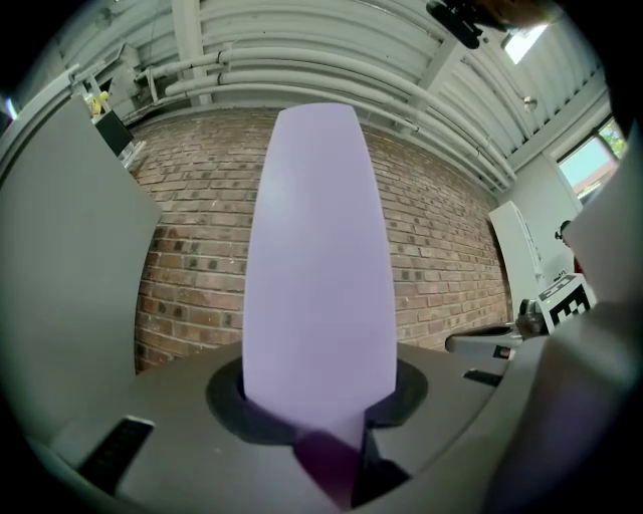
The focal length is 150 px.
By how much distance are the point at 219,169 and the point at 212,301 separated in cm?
60.3

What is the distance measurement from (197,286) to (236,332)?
20.7 centimetres

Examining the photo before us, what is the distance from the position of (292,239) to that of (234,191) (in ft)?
2.191

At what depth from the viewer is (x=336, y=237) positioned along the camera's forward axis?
0.067 metres

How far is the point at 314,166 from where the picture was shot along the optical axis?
78 millimetres

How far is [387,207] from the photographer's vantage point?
706 mm

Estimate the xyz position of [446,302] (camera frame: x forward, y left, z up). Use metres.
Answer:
(0.610, -0.628, -0.231)

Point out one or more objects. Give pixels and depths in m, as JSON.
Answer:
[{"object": "folder", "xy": [322, 250], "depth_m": 0.065}]

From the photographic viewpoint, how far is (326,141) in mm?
83

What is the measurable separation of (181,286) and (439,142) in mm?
2078

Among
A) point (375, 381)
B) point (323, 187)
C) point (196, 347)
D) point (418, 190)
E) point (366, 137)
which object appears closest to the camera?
point (375, 381)

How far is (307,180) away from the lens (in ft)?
0.244

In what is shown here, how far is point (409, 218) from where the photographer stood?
0.719 metres

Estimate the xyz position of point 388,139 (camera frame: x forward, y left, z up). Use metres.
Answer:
(1.003, -0.559, 0.971)

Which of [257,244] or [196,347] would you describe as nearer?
[257,244]

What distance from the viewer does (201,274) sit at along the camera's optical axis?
441 millimetres

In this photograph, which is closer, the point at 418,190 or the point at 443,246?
the point at 443,246

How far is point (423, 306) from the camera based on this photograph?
0.575m
